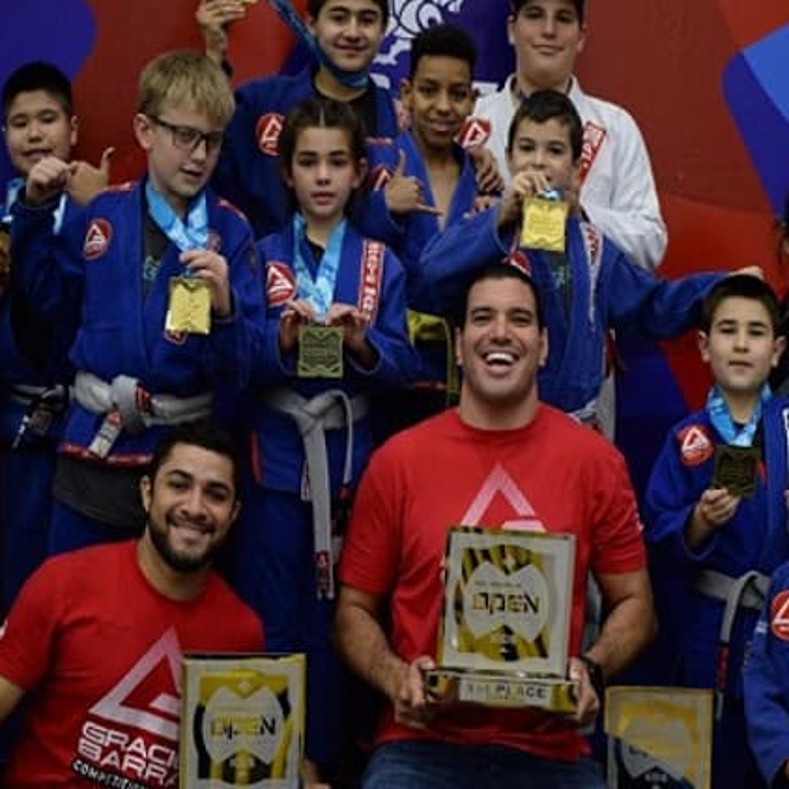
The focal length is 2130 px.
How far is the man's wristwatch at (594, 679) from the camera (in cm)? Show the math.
Opposite edges: (581, 654), (601, 704)
Physical size: about 12.7 cm
Size in the image = sqrt((601 - 581)^2 + (704 - 654)^2) = 54 px
Distance = focal length * physical size / size in the image = 2130 * 12.7 / 54 = 500.9 cm
